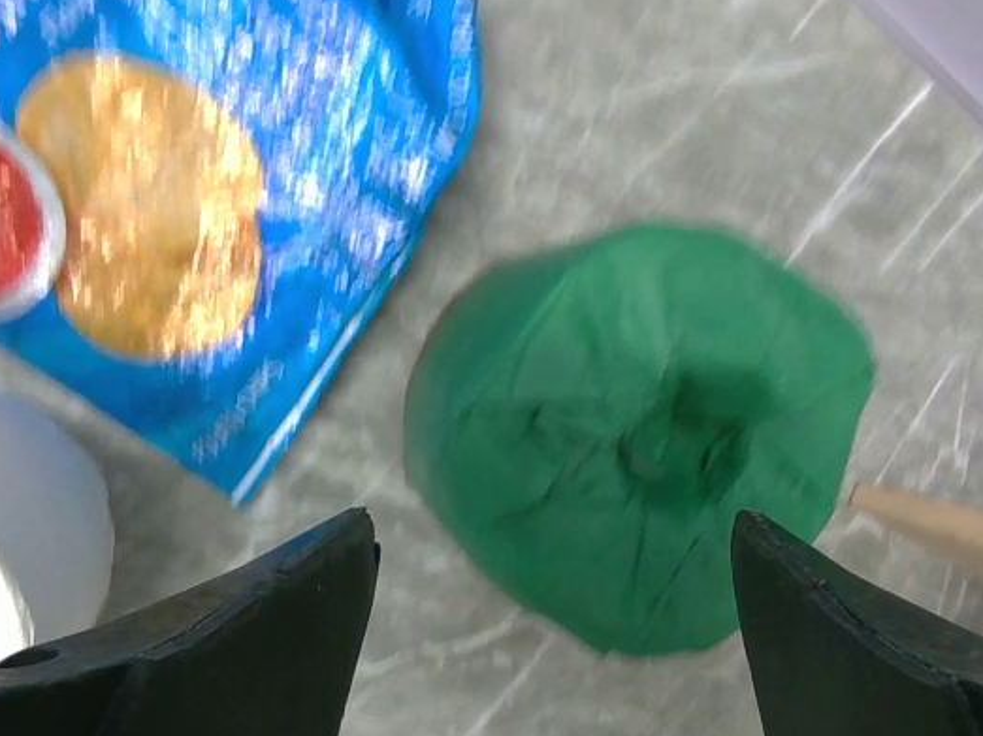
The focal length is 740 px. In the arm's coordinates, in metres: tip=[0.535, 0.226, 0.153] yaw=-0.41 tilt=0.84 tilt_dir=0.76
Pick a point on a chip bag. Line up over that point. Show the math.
Chip bag: pixel (247, 147)
Where the gripper would land: (516, 506)
Gap right in the picture ≈ -0.055 m
Gap up in the picture ≈ 0.094 m
Picture right, in the arm's axes = (cos(yaw), sin(yaw)) = (cos(-0.41), sin(-0.41)) = (0.917, -0.399)
Picture up, in the arm's axes = (-sin(yaw), cos(yaw)) = (0.399, 0.917)
Move = gap right × picture right + gap up × picture up = -0.055 × (0.917, -0.399) + 0.094 × (0.399, 0.917) = (-0.013, 0.108) m
New position = tip + move = (0.535, 0.226) + (-0.013, 0.108) = (0.522, 0.334) m
Length of the move = √((-0.013)² + 0.108²) = 0.109 m
Lined up to begin with (within 0.02 m)? 0.109 ≥ 0.02, so no
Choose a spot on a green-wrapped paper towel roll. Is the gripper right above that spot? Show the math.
Green-wrapped paper towel roll: pixel (635, 384)
Where the gripper would land: (516, 506)
Gap right in the picture ≈ 0.028 m
Gap up in the picture ≈ 0.028 m
Picture right, in the arm's axes = (cos(yaw), sin(yaw)) = (cos(-0.41), sin(-0.41)) = (0.917, -0.399)
Picture up, in the arm's axes = (-sin(yaw), cos(yaw)) = (0.399, 0.917)
Move = gap right × picture right + gap up × picture up = 0.028 × (0.917, -0.399) + 0.028 × (0.399, 0.917) = (0.037, 0.015) m
New position = tip + move = (0.535, 0.226) + (0.037, 0.015) = (0.572, 0.241) m
Length of the move = √(0.037² + 0.015²) = 0.040 m
Lined up (within 0.02 m)? 0.040 ≥ 0.02, so no
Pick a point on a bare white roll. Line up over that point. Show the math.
Bare white roll: pixel (38, 535)
Where the gripper would land: (516, 506)
Gap right in the picture ≈ -0.100 m
Gap up in the picture ≈ -0.004 m
Picture right, in the arm's axes = (cos(yaw), sin(yaw)) = (cos(-0.41), sin(-0.41)) = (0.917, -0.399)
Picture up, in the arm's axes = (-sin(yaw), cos(yaw)) = (0.399, 0.917)
Move = gap right × picture right + gap up × picture up = -0.100 × (0.917, -0.399) + (-0.004) × (0.399, 0.917) = (-0.093, 0.036) m
New position = tip + move = (0.535, 0.226) + (-0.093, 0.036) = (0.442, 0.262) m
Length of the move = √((-0.093)² + 0.036²) = 0.100 m
Lined up to begin with (within 0.02 m)? 0.100 ≥ 0.02, so no
